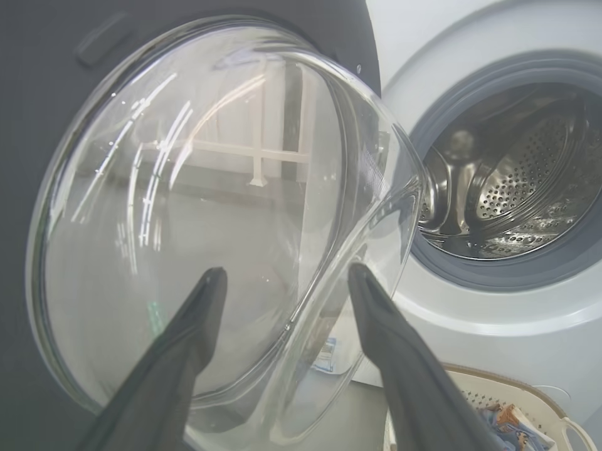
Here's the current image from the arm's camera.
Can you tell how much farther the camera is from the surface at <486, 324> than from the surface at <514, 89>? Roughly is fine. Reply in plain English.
How much farther the surface at <486, 324> is than the surface at <514, 89> from the camera: 16 centimetres.
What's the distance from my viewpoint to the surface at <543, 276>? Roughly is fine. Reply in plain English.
The camera sees the surface at <543, 276> at a depth of 46 centimetres.
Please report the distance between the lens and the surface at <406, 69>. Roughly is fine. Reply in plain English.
Along the camera's viewing axis, the surface at <406, 69> is 37 centimetres out.
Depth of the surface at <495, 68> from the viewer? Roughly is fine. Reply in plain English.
The surface at <495, 68> lies at roughly 35 centimetres from the camera.
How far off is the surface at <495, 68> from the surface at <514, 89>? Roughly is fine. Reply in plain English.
distance from the surface at <514, 89> to the surface at <495, 68> is roughly 3 centimetres
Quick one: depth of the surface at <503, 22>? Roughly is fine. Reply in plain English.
Relative to the camera, the surface at <503, 22> sits at a depth of 33 centimetres.
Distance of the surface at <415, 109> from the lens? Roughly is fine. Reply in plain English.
The surface at <415, 109> appears at a camera distance of 39 centimetres.
